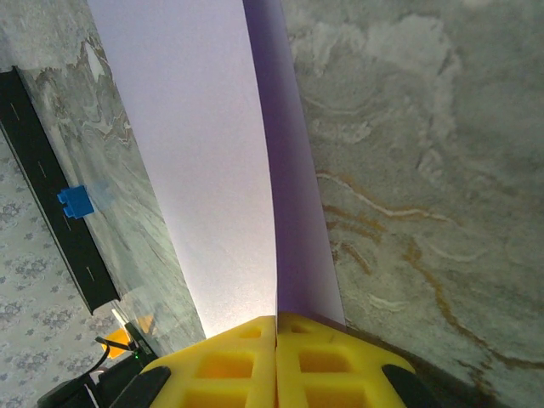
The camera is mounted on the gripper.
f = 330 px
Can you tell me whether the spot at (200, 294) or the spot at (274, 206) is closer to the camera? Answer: the spot at (274, 206)
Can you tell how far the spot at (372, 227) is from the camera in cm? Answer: 6 cm
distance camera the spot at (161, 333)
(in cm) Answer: 32 cm
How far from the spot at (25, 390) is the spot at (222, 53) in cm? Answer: 83 cm
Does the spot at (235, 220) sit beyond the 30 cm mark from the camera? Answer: no
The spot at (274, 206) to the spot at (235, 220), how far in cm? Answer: 2 cm
